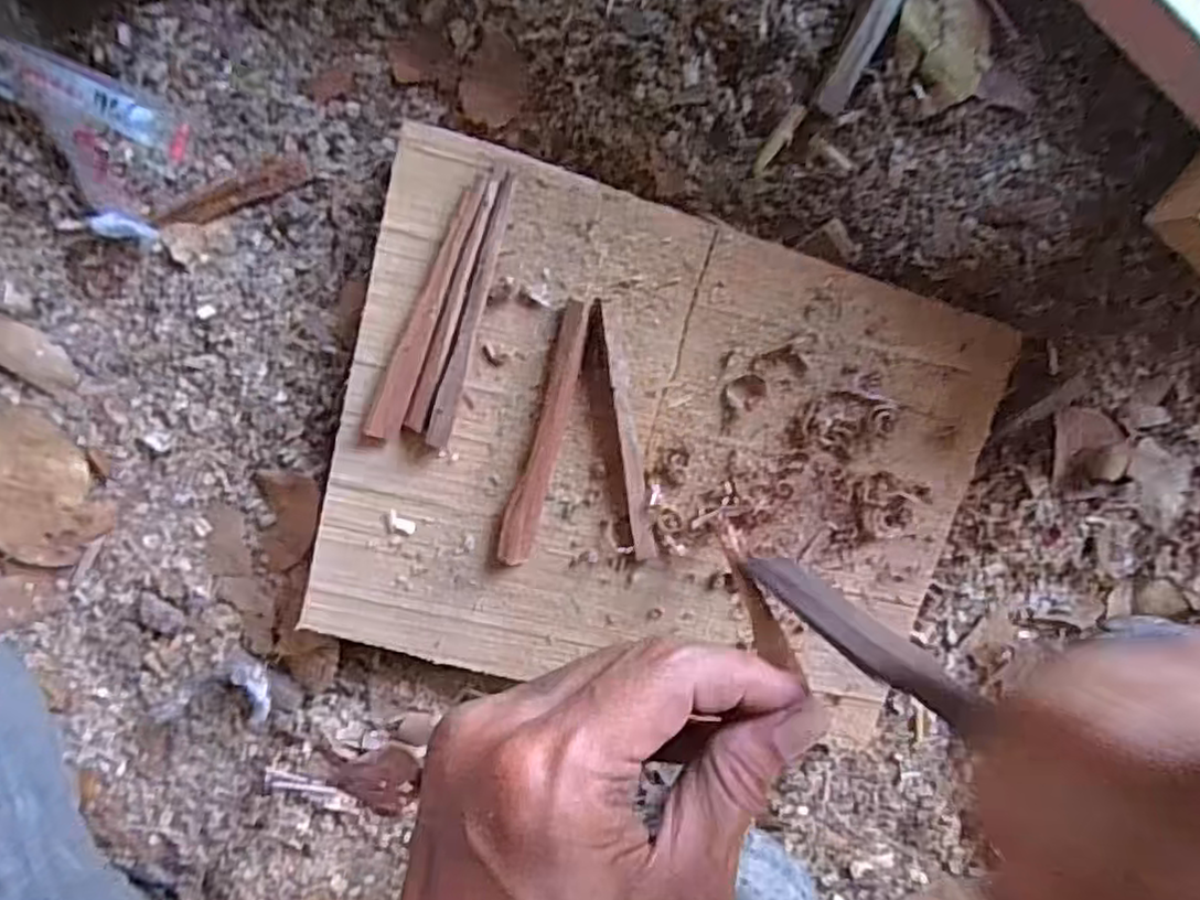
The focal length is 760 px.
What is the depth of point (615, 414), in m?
0.293
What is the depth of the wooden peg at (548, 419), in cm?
29.9
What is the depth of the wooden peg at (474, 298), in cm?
28.9
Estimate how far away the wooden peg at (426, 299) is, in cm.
28.8
